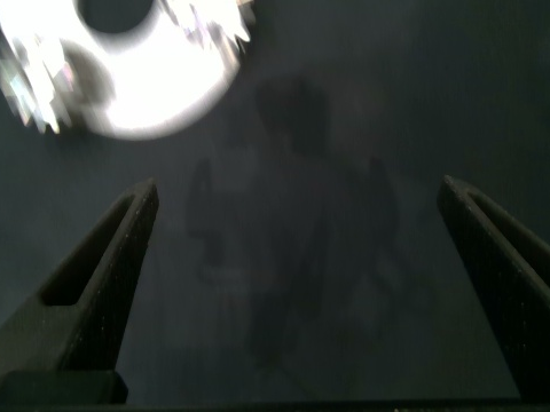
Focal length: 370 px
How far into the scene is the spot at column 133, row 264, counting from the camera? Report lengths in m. 0.102 m
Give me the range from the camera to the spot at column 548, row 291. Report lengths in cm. 8.0 cm
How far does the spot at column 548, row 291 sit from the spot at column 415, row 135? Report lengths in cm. 14.6 cm
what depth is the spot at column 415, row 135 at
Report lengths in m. 0.212 m
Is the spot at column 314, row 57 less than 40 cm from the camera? Yes
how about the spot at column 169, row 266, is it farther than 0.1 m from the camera Yes
